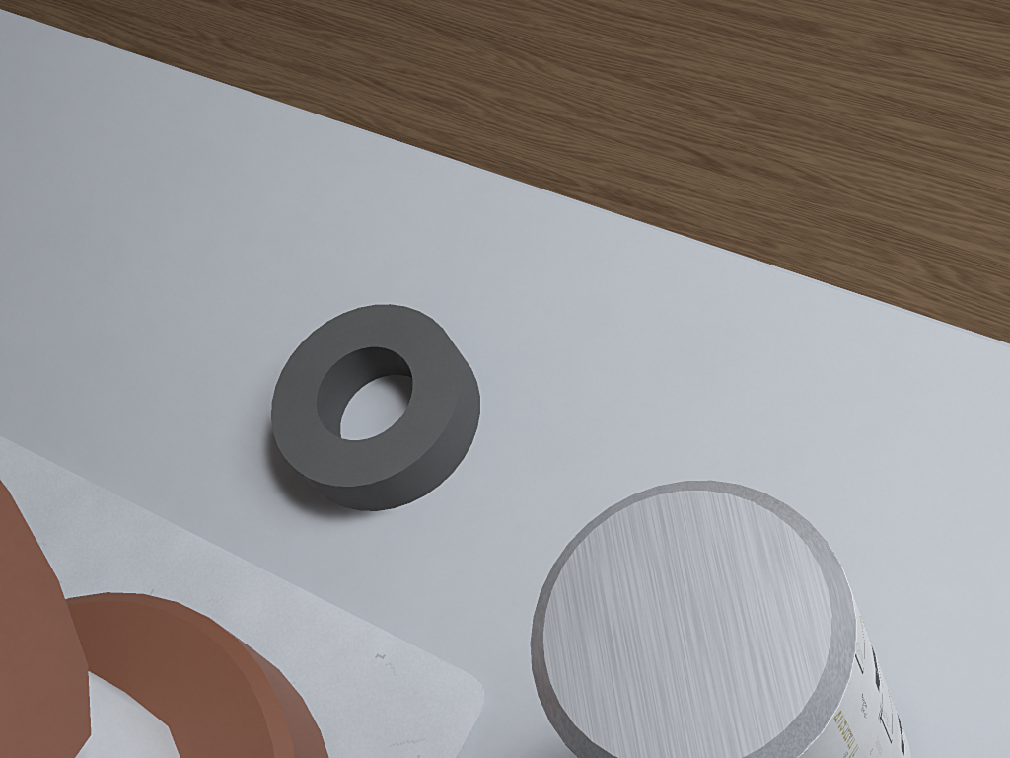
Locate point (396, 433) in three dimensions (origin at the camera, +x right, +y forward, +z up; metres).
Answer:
(-0.033, 0.485, -0.016)

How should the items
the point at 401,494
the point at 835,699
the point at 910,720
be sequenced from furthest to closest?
the point at 401,494 → the point at 910,720 → the point at 835,699

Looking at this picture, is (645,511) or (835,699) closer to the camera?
(835,699)

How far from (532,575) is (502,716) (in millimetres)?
42

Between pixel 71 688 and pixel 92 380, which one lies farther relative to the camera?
pixel 92 380

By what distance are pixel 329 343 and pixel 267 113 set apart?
12.2 centimetres

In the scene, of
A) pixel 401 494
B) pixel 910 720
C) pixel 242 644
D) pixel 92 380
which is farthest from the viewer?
pixel 92 380

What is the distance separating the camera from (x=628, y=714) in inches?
12.35

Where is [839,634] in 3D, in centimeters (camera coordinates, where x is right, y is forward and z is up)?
(6.4, 30.9, -4.9)

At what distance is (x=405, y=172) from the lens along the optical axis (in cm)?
55.6

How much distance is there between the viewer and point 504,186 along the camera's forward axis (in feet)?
1.770

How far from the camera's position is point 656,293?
501 mm

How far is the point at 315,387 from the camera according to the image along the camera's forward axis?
1.647ft

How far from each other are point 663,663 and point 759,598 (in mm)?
23

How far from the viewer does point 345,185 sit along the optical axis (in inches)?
22.11

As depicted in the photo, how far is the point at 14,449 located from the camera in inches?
21.71

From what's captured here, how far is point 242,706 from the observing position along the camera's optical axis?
439 millimetres

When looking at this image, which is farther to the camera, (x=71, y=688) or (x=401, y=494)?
(x=401, y=494)

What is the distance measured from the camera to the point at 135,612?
1.520ft

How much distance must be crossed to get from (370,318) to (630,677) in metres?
0.216

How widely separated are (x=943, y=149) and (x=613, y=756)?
99.6 centimetres

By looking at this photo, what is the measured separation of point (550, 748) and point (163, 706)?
4.24 inches

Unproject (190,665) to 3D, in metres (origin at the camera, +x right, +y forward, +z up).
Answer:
(-0.088, 0.449, -0.080)
